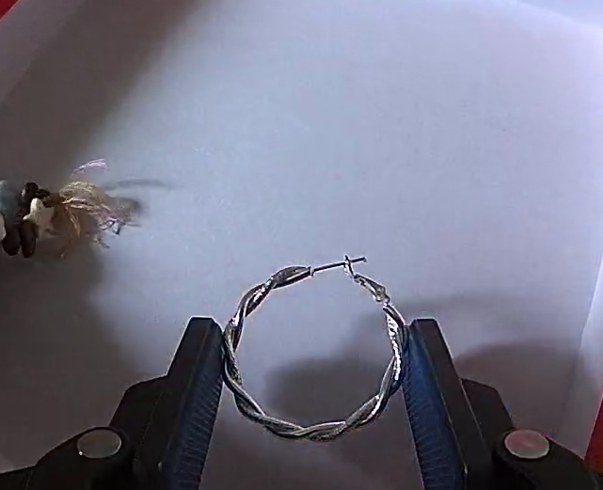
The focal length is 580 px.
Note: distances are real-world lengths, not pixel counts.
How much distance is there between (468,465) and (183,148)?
12.2 centimetres

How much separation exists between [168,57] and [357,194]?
0.08 meters

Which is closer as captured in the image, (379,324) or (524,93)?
(379,324)

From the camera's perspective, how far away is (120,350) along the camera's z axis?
0.14 meters

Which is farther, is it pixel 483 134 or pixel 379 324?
pixel 483 134

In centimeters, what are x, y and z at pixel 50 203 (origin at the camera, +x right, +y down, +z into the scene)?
(-7.1, -1.0, 15.3)

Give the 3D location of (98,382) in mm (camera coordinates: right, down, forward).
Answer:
(-50, 35, 135)

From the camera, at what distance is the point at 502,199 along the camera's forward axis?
14.9 cm

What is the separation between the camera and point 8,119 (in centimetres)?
17.4

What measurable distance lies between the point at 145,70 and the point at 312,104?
0.192 ft

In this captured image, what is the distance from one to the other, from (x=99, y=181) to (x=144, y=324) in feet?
0.16

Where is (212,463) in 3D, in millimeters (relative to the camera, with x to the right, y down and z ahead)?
(-20, 50, 125)

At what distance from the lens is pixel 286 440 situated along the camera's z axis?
0.13 meters

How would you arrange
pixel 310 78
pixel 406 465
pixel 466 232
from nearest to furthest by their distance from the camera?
1. pixel 406 465
2. pixel 466 232
3. pixel 310 78

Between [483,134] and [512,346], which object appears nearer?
[512,346]

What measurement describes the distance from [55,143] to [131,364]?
77 millimetres

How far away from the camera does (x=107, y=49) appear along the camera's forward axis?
0.609 ft

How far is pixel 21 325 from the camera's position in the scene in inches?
5.58

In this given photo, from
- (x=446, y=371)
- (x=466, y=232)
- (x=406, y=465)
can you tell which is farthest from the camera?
(x=466, y=232)

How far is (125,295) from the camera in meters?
0.14

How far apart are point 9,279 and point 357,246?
0.315ft

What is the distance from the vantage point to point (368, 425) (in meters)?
0.13

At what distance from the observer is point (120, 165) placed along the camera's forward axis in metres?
0.16
